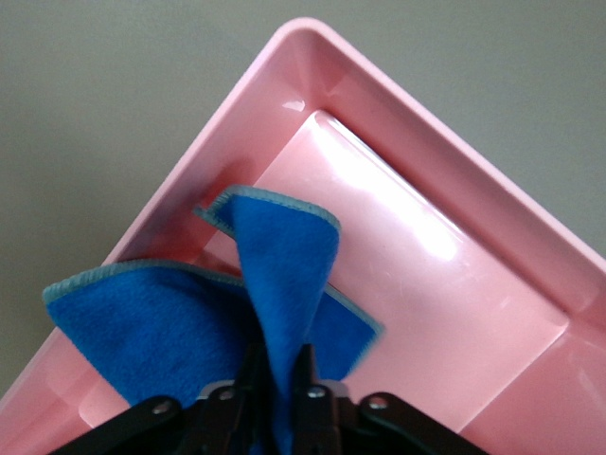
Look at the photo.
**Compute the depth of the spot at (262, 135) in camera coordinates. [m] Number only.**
0.204

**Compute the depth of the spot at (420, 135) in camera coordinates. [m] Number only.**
0.163

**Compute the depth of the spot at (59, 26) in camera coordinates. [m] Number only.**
0.260

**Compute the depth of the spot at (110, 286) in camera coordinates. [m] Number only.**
0.164

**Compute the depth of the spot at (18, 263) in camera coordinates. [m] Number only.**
0.283

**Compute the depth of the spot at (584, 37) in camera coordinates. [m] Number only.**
0.227

